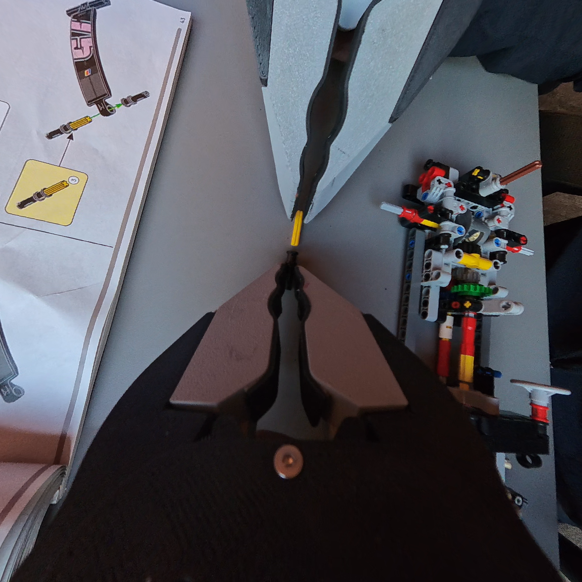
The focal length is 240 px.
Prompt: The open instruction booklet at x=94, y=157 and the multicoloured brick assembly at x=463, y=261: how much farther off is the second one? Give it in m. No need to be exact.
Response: 0.03 m.

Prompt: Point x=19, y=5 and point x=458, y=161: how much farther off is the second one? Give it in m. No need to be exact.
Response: 0.08 m.

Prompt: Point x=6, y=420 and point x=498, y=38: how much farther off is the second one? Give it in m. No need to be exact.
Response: 0.08 m.

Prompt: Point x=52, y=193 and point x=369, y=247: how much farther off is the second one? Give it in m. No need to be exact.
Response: 0.05 m.

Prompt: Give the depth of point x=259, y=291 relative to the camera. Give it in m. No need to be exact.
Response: 0.11 m.

